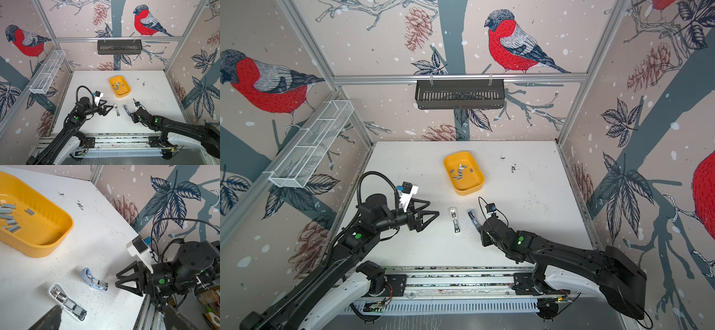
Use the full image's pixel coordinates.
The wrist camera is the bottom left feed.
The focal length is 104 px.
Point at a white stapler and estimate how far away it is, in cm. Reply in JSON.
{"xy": [67, 302], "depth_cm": 24.4}
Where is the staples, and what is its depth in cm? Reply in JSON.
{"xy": [6, 215], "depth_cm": 28.7}
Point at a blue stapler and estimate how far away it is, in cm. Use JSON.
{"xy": [94, 279], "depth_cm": 31.7}
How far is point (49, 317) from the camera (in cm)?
7.7
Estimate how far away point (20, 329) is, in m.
0.194
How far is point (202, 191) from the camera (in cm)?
50.6
